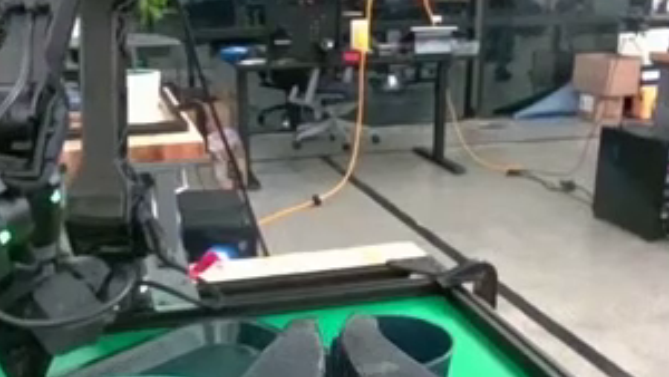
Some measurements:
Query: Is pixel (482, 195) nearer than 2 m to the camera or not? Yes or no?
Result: no
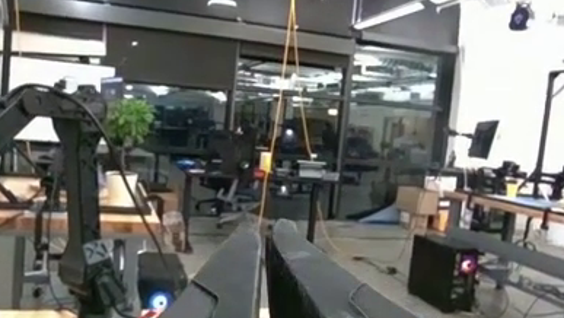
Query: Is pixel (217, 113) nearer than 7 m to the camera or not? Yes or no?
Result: yes
